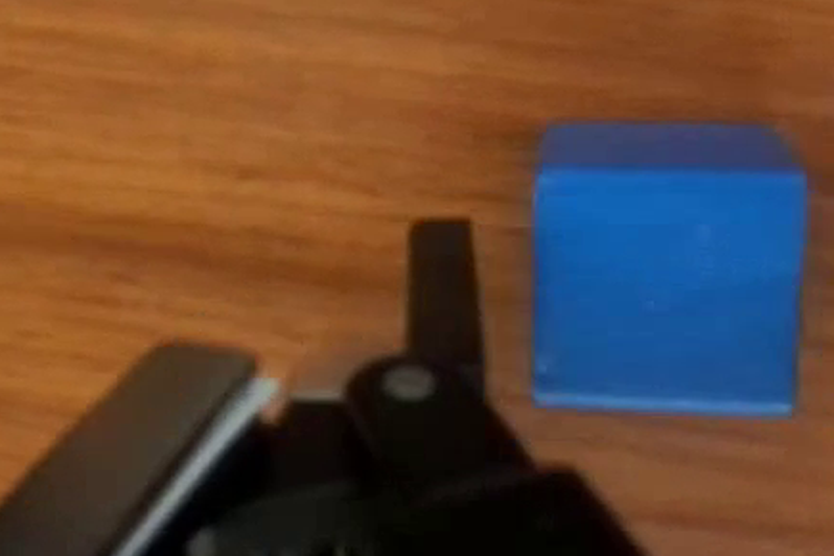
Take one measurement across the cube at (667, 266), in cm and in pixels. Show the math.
True span ≈ 3.1 cm
Edges: (534, 261), (804, 273)
Apparent span = √((804 − 534)² + (273 − 261)²) = 270 px
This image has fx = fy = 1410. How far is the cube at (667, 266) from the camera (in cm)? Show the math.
Depth = focal length × true span ÷ apparent span = 1410 × 3.1 ÷ 270 = 16.2 cm
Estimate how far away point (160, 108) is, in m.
0.202
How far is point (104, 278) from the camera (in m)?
0.209
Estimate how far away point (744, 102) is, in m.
0.191
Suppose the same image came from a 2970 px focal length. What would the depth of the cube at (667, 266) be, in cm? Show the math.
Depth = focal length × true span ÷ apparent span = 2970 × 3.1 ÷ 270 = 34.1 cm
